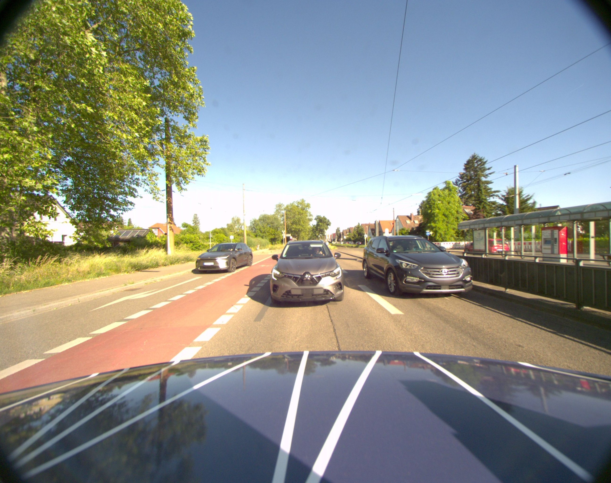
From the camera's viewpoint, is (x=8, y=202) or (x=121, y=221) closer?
(x=8, y=202)

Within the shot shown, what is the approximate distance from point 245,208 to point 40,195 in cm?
2509

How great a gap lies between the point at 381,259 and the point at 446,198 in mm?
41218

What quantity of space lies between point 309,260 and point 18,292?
359 inches

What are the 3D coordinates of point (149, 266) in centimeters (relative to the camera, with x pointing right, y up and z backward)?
(-871, -125, -1187)

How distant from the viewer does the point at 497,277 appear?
565 centimetres

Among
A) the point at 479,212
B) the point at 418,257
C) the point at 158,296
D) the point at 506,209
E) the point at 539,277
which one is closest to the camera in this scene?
the point at 539,277

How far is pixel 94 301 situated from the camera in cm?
667

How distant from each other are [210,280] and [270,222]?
5623cm

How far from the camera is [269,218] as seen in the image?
66.5m

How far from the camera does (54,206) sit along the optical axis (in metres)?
8.64

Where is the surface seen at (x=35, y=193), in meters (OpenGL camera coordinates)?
(-10.84, 2.00, -8.57)

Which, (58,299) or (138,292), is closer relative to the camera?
(58,299)

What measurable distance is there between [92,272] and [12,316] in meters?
5.07

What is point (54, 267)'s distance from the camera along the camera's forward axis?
8154mm

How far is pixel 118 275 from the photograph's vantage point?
1033 centimetres

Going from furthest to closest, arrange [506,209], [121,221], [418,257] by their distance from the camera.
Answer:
1. [506,209]
2. [121,221]
3. [418,257]

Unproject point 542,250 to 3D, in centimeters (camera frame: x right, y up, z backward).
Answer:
(1391, -41, -1267)

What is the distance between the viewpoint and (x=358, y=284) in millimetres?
8005

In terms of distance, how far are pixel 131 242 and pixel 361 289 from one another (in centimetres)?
3673

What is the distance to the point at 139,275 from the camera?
11.0 m

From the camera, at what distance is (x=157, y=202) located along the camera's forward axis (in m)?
13.4

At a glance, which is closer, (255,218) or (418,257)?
(418,257)
